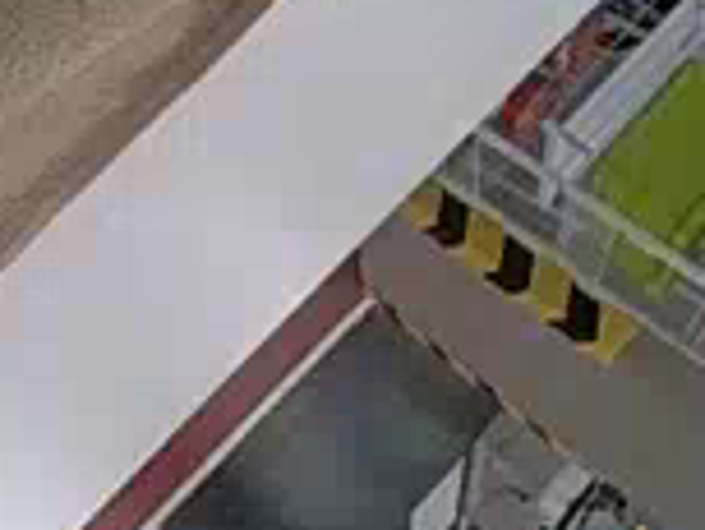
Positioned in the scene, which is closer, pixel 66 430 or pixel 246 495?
pixel 66 430

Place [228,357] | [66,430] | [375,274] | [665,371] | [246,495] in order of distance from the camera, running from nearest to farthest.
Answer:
[66,430]
[228,357]
[665,371]
[375,274]
[246,495]

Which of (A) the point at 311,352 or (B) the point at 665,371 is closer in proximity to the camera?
(B) the point at 665,371

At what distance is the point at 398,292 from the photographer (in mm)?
2966

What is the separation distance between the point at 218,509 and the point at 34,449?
10.160ft

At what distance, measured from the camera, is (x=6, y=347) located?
430 mm

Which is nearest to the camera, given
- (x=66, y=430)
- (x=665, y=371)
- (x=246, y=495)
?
(x=66, y=430)

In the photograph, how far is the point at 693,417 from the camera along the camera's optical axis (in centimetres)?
224.8

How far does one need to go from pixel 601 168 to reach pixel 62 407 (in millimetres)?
1345

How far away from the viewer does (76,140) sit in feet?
1.22

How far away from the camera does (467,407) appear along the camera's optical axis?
5825mm

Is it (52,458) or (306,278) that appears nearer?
(52,458)

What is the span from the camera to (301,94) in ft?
1.66

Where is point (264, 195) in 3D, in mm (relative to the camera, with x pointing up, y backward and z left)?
(36, -532, 48)

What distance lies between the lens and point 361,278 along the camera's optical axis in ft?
10.47

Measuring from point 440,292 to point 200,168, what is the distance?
90.96 inches

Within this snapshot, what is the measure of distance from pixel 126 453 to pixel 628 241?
133.5 cm

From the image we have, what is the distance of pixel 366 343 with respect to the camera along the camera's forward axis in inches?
144.07

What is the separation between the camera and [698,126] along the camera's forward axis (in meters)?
1.70

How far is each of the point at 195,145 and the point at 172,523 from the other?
2.94 meters

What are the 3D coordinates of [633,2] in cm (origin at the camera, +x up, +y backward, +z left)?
(65.5, -267.0, -69.4)

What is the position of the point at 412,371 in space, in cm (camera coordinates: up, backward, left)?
(-46.4, -436.4, -24.4)

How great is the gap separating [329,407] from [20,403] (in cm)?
333.8
